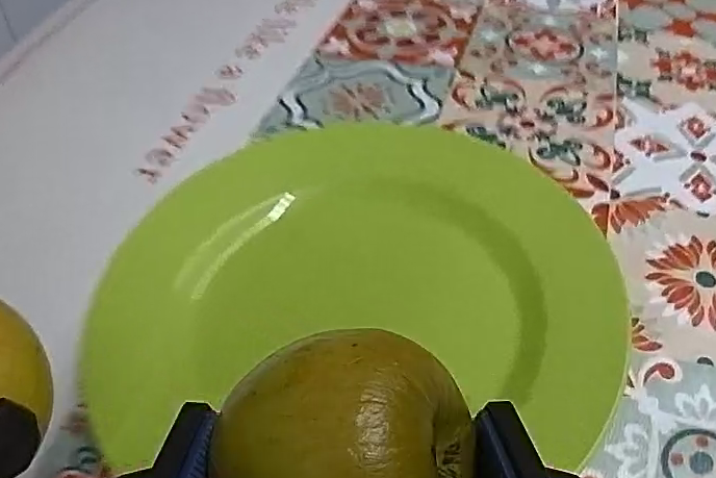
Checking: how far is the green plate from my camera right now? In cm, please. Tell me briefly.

Close to 28.0 cm.

